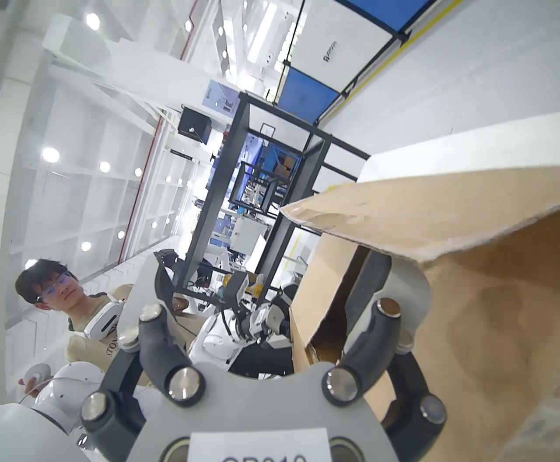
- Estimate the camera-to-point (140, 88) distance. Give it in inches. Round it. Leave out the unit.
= 125
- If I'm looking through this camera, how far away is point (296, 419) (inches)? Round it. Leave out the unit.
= 2
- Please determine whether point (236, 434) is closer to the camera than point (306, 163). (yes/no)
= Yes.
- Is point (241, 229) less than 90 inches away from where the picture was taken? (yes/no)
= No.
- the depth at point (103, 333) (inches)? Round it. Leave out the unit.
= 29
